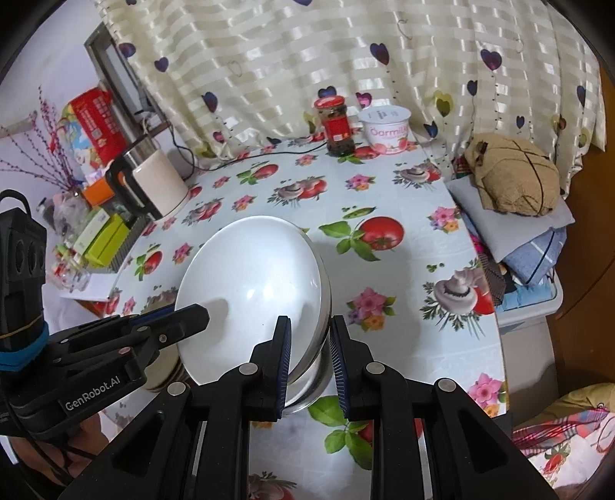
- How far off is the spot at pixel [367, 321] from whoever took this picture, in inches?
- Approximately 10.3 in
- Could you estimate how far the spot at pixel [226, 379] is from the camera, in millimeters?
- Approximately 72 mm
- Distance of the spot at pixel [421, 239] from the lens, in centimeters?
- Approximately 30.4 cm
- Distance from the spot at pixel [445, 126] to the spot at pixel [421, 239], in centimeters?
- Approximately 44.0 cm
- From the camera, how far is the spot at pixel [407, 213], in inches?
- Approximately 13.3 in
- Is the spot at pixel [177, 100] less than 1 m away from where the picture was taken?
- Yes
